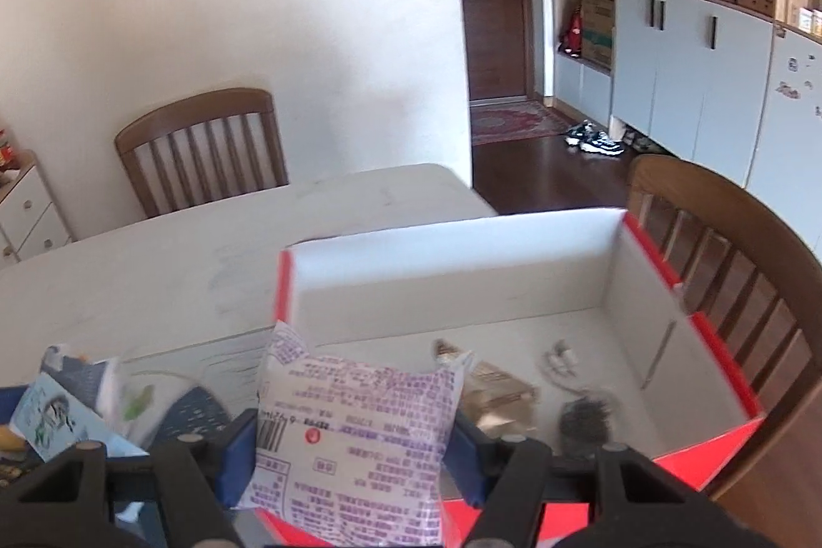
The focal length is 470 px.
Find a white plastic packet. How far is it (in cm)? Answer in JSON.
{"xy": [360, 437], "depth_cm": 11.9}
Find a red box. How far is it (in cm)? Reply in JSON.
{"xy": [727, 375], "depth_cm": 20.8}
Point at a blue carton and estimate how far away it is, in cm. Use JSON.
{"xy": [64, 418], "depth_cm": 15.4}
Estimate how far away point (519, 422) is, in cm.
30.5
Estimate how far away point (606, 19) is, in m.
1.82
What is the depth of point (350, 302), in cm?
38.0
